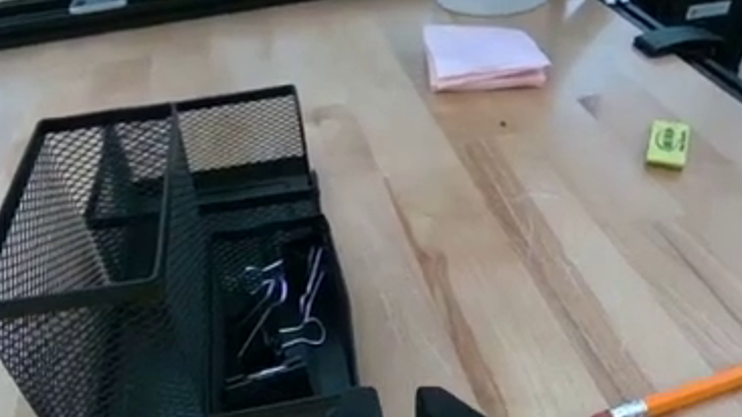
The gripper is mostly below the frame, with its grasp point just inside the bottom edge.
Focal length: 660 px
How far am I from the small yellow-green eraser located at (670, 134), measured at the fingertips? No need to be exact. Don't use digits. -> three hundred forty-three millimetres
